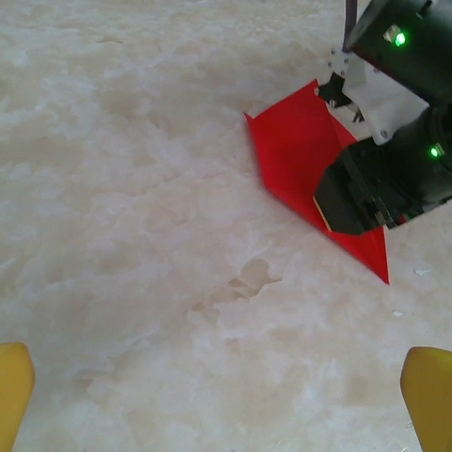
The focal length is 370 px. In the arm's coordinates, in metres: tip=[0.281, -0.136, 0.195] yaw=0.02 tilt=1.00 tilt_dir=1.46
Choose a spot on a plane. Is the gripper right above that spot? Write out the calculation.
Plane: pixel (296, 151)
Where the gripper would land: (164, 414)
Offset right in the picture ≈ 0.110 m
Offset up in the picture ≈ 0.230 m
Picture right, in the arm's axes = (cos(yaw), sin(yaw)) = (cos(0.02), sin(0.02)) = (1.000, 0.020)
Picture up, in the arm's axes = (-sin(yaw), cos(yaw)) = (-0.020, 1.000)
Move = offset right × picture right + offset up × picture up = 0.110 × (1.000, 0.020) + 0.230 × (-0.020, 1.000) = (0.105, 0.232) m
New position = tip + move = (0.281, -0.136) + (0.105, 0.232) = (0.386, 0.096) m
Length of the move = √(0.105² + 0.232²) = 0.255 m
Lined up (within 0.02 m)? 0.255 ≥ 0.02, so no
